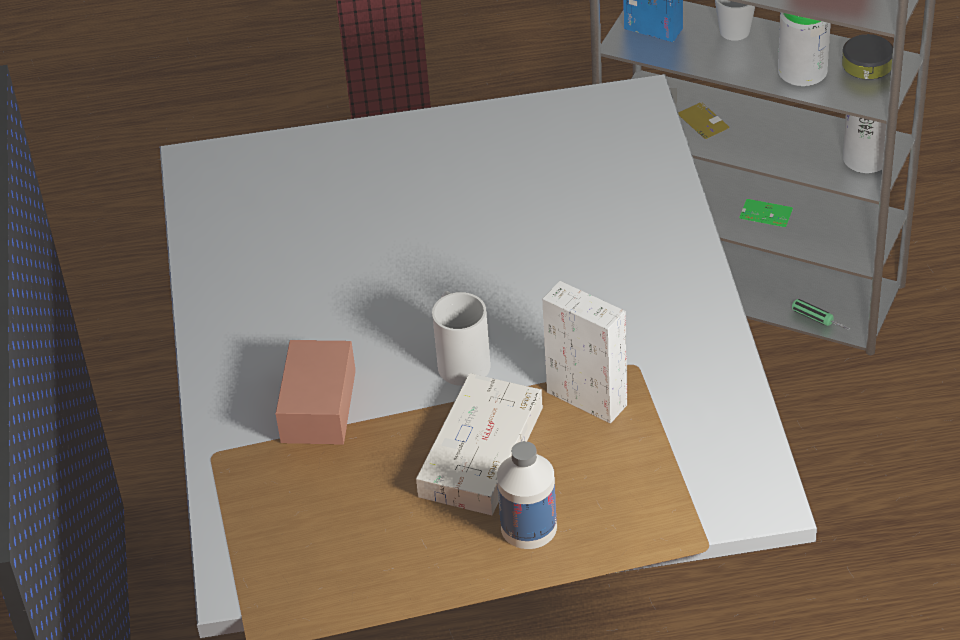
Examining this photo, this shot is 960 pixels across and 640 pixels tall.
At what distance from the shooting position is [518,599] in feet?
12.174

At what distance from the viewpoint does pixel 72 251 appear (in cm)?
436.4

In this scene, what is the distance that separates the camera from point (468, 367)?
2.943 m

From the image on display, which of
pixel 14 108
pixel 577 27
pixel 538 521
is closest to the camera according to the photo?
pixel 538 521

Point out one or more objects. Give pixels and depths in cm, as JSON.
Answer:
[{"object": "mug", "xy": [461, 337], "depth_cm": 290.2}]

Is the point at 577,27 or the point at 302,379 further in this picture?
the point at 577,27

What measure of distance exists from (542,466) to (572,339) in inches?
8.10

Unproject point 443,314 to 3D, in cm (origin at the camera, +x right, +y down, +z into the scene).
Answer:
(-4.8, -0.7, 295.4)

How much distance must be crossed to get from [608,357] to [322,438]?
386 millimetres

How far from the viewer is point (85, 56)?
478.9cm

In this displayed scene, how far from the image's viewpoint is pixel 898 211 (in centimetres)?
404.0

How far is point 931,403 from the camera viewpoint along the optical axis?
3.960 metres

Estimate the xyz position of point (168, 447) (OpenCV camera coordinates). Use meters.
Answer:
(-0.549, 0.225, 3.992)

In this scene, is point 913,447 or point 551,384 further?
point 913,447

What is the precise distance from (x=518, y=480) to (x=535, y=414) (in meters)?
0.220

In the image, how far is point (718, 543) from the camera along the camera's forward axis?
9.053ft

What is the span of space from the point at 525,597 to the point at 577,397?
877mm

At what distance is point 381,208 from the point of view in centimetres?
321.8
